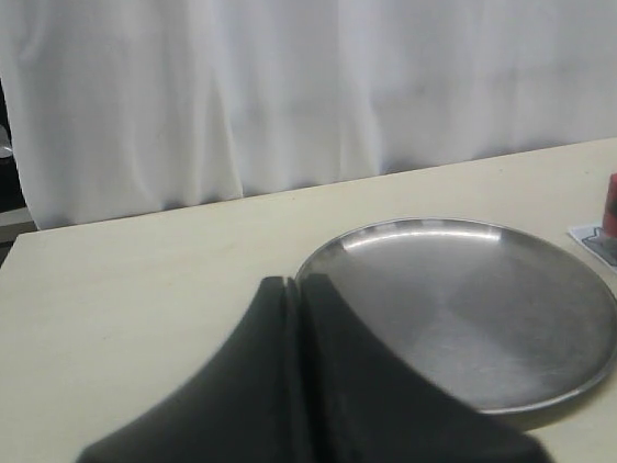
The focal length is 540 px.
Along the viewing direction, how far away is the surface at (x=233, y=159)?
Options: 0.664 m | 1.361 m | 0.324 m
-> 0.664 m
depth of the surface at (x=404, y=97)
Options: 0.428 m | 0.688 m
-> 0.688 m
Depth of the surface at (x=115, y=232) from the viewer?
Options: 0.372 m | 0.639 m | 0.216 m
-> 0.639 m
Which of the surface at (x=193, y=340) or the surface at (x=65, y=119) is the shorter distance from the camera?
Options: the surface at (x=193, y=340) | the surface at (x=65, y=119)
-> the surface at (x=193, y=340)
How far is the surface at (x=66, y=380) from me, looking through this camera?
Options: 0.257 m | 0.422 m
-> 0.422 m
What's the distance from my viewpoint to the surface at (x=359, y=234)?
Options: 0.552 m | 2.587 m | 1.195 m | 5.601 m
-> 0.552 m
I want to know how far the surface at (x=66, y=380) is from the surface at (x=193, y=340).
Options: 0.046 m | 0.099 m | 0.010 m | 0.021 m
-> 0.099 m
